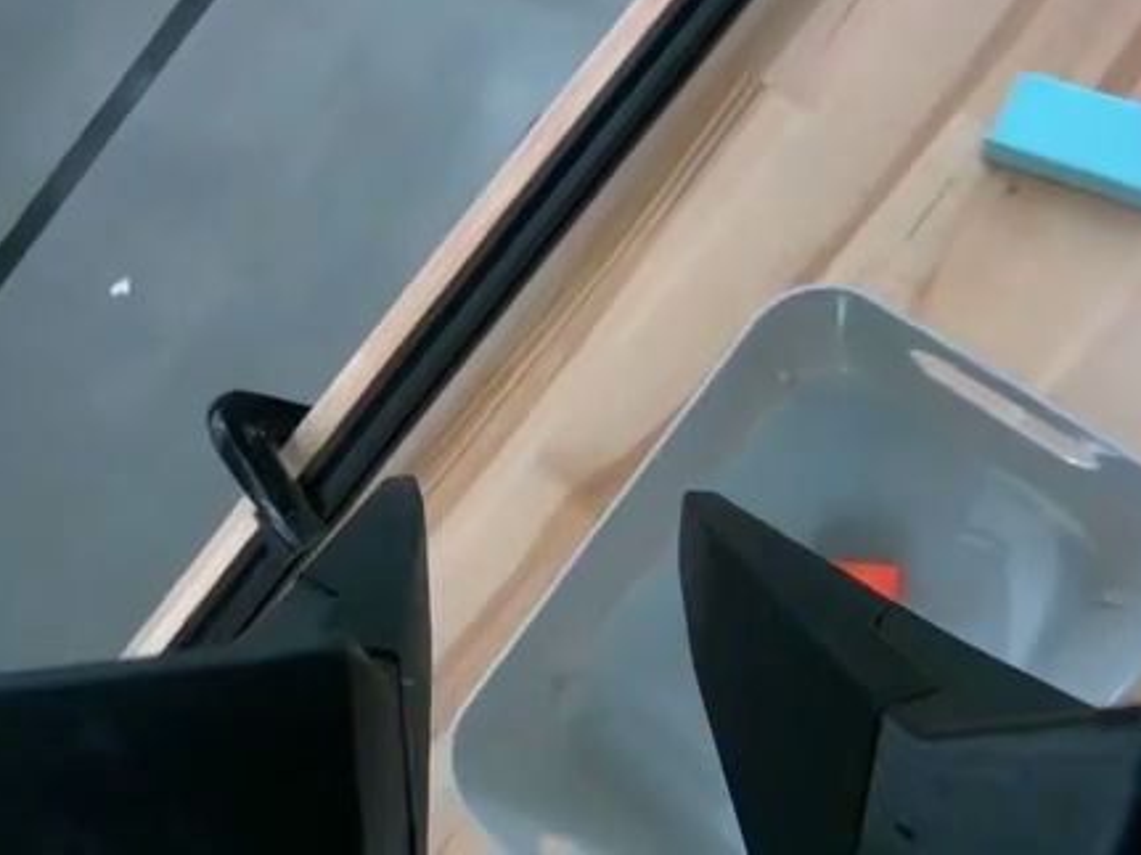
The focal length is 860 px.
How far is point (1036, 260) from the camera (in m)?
0.306
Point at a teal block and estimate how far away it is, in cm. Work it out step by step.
Location: (1073, 136)
Endpoints: (1077, 186), (1106, 92)
Size in pixels = √((1106 − 1077)² + (186 − 92)²) = 98 px
Actual size ≈ 3.3 cm
Depth = focal length × actual size ÷ size in pixels = 860 × 3.3 ÷ 98 = 29.0 cm
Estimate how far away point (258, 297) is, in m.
1.510
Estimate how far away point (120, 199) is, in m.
1.660
